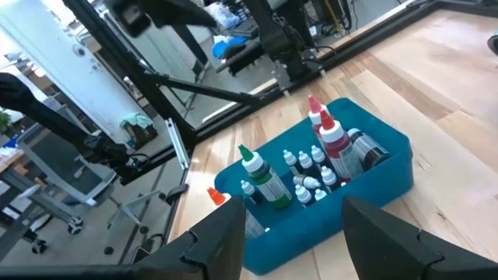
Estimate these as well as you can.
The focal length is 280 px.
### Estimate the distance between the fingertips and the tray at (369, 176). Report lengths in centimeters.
21.8 cm

